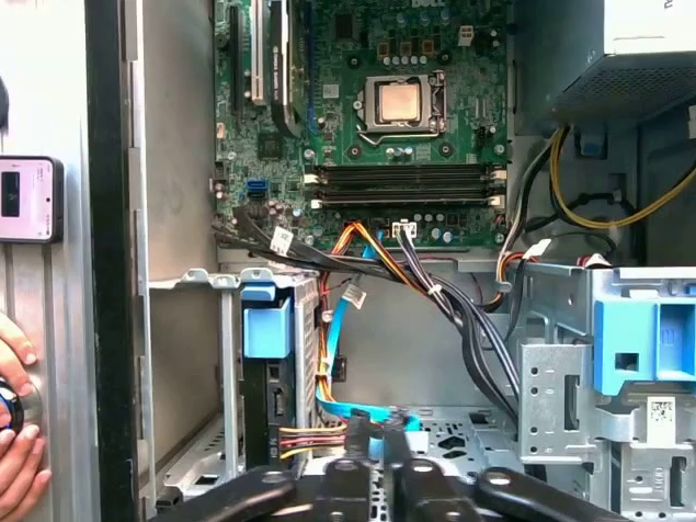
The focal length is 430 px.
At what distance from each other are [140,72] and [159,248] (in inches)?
4.31

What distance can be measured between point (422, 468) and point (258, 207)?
0.872ft

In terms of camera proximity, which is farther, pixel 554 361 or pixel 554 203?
pixel 554 203

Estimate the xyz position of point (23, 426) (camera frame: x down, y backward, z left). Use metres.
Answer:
(0.155, -0.401, 0.305)

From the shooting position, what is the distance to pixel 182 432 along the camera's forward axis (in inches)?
11.81

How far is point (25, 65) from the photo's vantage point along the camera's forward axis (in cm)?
40.4

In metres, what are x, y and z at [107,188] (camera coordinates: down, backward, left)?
(-0.037, -0.218, 0.121)

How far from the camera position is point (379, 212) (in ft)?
1.179

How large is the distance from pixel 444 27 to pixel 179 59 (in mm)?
211

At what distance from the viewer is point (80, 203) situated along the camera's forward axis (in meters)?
0.404

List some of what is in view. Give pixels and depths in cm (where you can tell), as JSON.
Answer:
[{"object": "light blue cable", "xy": [337, 324]}, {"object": "disk", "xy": [269, 376], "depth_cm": 23.6}]

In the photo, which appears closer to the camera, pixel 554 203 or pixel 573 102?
pixel 573 102

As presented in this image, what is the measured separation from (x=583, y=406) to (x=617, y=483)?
0.044 meters

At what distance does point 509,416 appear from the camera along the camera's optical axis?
0.251m

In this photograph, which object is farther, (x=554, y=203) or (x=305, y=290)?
(x=554, y=203)

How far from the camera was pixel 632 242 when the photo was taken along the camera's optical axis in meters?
0.345

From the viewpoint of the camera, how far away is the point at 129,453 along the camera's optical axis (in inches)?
8.70

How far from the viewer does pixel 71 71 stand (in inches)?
15.77
